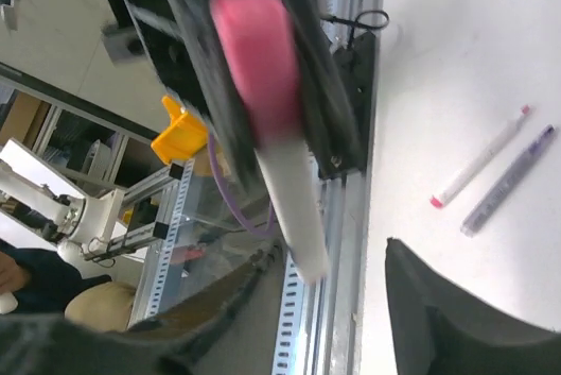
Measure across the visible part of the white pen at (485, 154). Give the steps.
Actual size ≈ 11.2 cm
Edges: (433, 206), (531, 110)
Size in the image = sqrt((531 - 433)^2 + (206 - 110)^2) = 137 px
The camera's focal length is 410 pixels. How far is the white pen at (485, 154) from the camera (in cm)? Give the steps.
Depth = focal length * actual size / size in the image = 410 * 11.2 / 137 = 33.5 cm
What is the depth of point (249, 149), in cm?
8.3
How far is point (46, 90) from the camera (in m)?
2.217
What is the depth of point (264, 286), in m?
0.105
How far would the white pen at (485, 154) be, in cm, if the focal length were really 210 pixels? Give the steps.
Depth = focal length * actual size / size in the image = 210 * 11.2 / 137 = 17.2 cm
